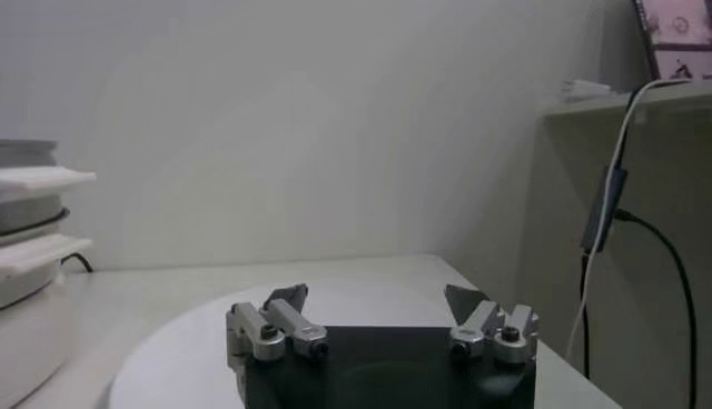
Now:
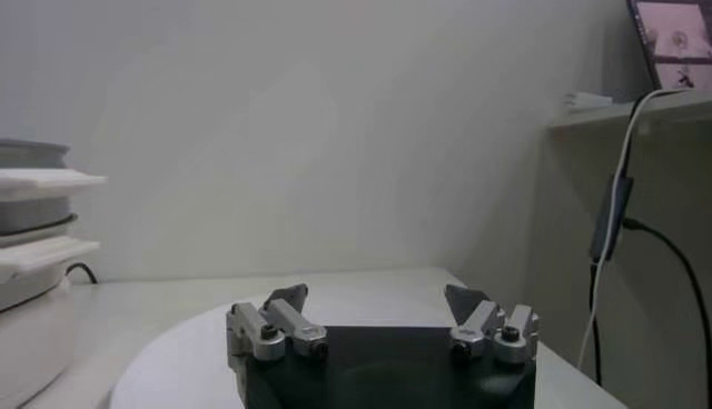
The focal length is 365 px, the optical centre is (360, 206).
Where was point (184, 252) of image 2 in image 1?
[179, 241]
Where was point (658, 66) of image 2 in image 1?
[657, 53]
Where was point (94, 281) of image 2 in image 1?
[89, 270]
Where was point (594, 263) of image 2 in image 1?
[586, 254]
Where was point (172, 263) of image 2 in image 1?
[168, 252]
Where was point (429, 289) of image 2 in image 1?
[426, 281]
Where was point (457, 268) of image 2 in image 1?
[450, 253]
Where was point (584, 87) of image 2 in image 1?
[582, 74]
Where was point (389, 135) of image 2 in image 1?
[385, 122]
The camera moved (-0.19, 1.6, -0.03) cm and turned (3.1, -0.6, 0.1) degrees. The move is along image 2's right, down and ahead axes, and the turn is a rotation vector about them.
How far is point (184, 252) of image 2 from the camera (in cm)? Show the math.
Same point in image 1: (179, 241)
Lens distortion: small
Without the rotation = (179, 241) rotated by (-3.1, 0.6, -0.1) degrees = (183, 261)
Shift in y = 261 - 252 = 9 px, too small to triangulate
Depth by eye ~ 65.8 cm
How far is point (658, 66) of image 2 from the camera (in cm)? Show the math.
Same point in image 1: (657, 53)
Lens distortion: small
Without the rotation = (657, 53) rotated by (-3.1, 0.6, -0.1) degrees = (657, 74)
Shift in y = 74 - 66 = 8 px, too small to triangulate
Depth by eye ~ 70.4 cm
